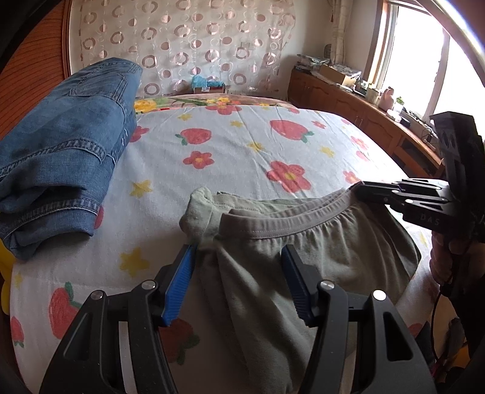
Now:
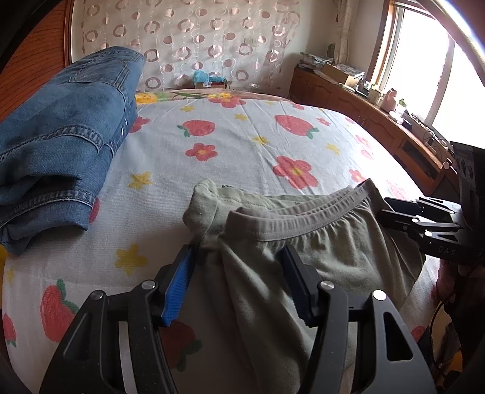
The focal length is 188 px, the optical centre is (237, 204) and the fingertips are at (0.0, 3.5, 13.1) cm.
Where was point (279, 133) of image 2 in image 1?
[274, 138]
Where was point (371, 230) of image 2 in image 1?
[363, 230]
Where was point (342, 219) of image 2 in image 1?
[335, 219]
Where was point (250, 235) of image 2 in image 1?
[242, 235]
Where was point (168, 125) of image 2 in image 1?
[167, 134]
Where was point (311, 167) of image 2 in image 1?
[305, 171]
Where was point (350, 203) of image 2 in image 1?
[342, 205]
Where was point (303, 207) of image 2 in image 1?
[295, 210]
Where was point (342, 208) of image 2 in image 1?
[335, 209]
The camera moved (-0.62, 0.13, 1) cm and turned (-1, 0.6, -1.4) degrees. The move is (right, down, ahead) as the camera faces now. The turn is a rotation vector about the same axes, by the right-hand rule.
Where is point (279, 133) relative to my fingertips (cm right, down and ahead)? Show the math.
Same point in image 1: (274, 138)
Lens distortion: small
With the camera's turn undone = (274, 138) rotated by (1, -0.6, 1.4) degrees = (274, 135)
Disparity in x = 274 - 279 = -5 px, too small to triangulate
Depth: about 24.9 cm
Right of the camera: about 6.0 cm
Down from the camera: about -10.0 cm
Offset = (right, down, depth) - fingertips = (6.0, -10.0, 24.9) - (0.0, 3.5, 13.1) = (6.0, -13.5, 11.8) cm
Between the fingers? no
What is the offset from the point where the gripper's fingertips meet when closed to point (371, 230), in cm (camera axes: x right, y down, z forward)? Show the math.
Same point in image 1: (363, 230)
Lens distortion: too large to triangulate
Depth: about 13.9 cm
Right of the camera: about 12.3 cm
Down from the camera: about 2.5 cm
Offset = (right, down, depth) - fingertips = (12.3, 2.5, 13.9) - (0.0, 3.5, 13.1) = (12.3, -1.0, 0.8) cm
Between the fingers? no
